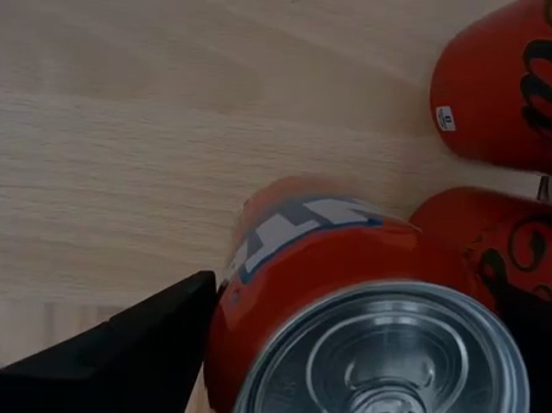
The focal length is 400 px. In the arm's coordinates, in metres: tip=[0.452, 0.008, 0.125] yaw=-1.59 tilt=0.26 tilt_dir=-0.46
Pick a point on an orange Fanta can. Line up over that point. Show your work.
Orange Fanta can: pixel (317, 264)
Spot straight below the gripper: (344, 292)
Offset right in the picture ≈ -0.011 m
Offset up in the picture ≈ 0.016 m
Picture right, in the arm's axes = (cos(yaw), sin(yaw)) = (cos(-1.59), sin(-1.59)) = (-0.019, -1.000)
Picture up, in the arm's axes = (-sin(yaw), cos(yaw)) = (1.000, -0.019)
Move = offset right × picture right + offset up × picture up = -0.011 × (-0.019, -1.000) + 0.016 × (1.000, -0.019) = (0.016, 0.011) m
Target = tip + move = (0.452, 0.008) + (0.016, 0.011) = (0.468, 0.019) m
Distance to move = √(0.016² + 0.011²) = 0.019 m
Already lined up (within 0.02 m)? 0.019 < 0.02, so yes
